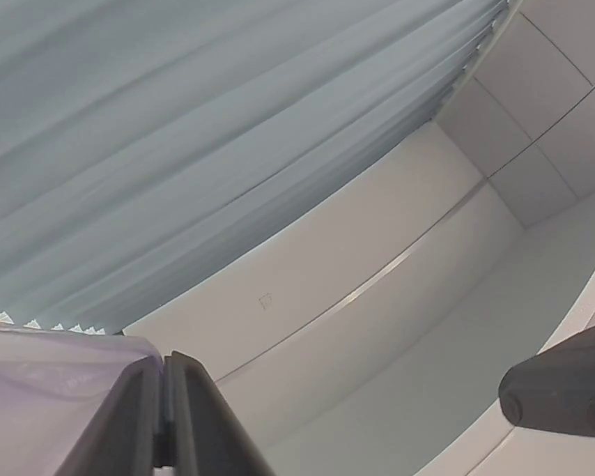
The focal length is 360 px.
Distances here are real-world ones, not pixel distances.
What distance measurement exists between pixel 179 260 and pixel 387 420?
151.7 cm

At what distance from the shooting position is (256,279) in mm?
2187

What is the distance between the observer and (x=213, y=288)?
6.973 ft

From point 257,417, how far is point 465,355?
1271mm

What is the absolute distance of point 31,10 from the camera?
288 mm

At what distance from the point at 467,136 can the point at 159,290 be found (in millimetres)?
2160

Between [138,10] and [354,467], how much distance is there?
2.295 meters

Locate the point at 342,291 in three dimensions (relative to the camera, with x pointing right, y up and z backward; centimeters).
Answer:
(27.3, -32.0, -227.1)

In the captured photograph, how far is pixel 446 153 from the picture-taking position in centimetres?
253.0

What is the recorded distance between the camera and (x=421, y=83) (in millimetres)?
1609

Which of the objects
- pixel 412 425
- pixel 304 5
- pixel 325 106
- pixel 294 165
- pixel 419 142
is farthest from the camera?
pixel 419 142

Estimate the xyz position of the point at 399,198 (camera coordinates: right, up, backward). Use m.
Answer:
(0.663, 0.235, -2.420)

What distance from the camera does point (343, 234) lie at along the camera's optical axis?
2.319 meters

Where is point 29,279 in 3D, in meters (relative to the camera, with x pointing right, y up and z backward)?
(-0.694, -0.138, -0.785)

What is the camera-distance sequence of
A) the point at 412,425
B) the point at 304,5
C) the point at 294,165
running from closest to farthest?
1. the point at 304,5
2. the point at 294,165
3. the point at 412,425

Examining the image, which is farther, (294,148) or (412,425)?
(412,425)

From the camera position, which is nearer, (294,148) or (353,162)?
(294,148)

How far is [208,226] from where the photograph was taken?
1268mm

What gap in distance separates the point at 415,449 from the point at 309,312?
101.2 centimetres

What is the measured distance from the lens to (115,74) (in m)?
0.418

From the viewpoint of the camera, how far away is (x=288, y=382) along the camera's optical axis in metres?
2.137

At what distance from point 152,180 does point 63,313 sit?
749mm

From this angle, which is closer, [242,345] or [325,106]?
[325,106]
